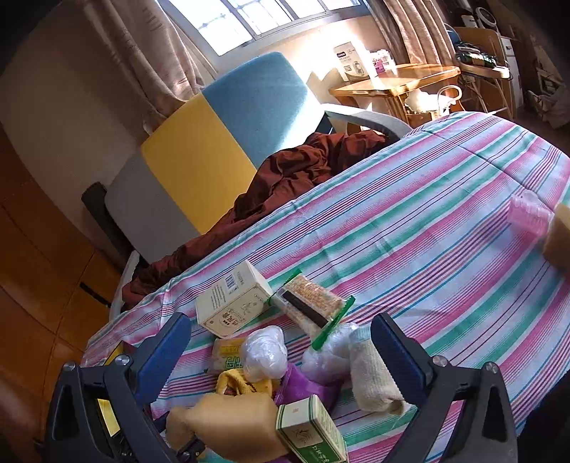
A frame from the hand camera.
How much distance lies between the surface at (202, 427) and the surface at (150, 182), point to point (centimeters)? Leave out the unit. 98.3
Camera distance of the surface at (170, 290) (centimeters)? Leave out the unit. 44.5
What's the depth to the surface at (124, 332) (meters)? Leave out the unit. 0.463
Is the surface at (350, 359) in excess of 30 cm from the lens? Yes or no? No
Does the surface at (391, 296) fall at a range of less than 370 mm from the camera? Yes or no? Yes
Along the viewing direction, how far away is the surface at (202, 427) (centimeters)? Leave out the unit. 10.9
